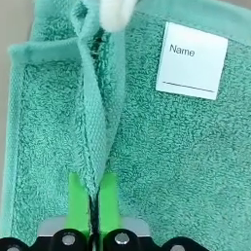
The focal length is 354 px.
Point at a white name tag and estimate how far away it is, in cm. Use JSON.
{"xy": [193, 60], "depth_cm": 16.5}
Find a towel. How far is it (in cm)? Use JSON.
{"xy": [210, 150], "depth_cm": 16.4}
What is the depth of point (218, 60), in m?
0.17
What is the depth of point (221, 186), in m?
0.17
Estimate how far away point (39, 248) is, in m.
0.10
